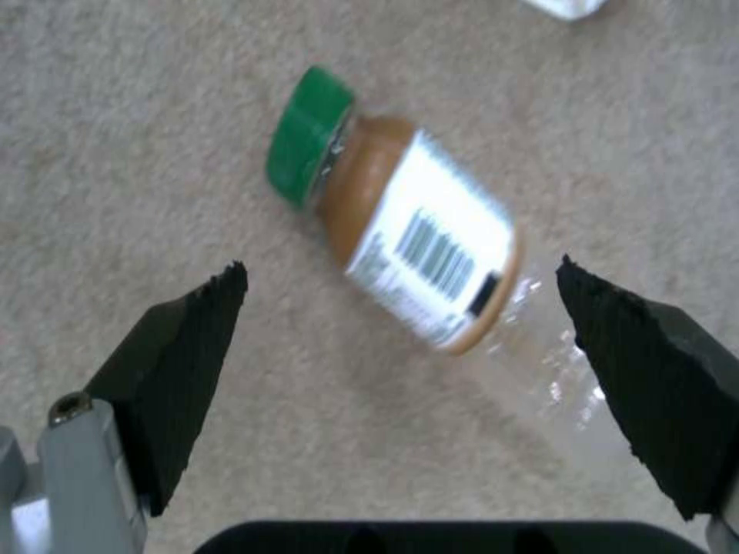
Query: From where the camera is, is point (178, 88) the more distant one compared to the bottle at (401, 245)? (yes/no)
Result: Yes
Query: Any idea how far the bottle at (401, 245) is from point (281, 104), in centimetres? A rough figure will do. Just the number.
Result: 9
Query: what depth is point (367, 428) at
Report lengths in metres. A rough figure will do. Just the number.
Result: 0.18
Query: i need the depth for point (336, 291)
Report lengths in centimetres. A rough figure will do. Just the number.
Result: 18
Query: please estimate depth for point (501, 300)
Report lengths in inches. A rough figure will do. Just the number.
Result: 6
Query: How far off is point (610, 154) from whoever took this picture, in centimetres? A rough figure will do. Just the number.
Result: 22
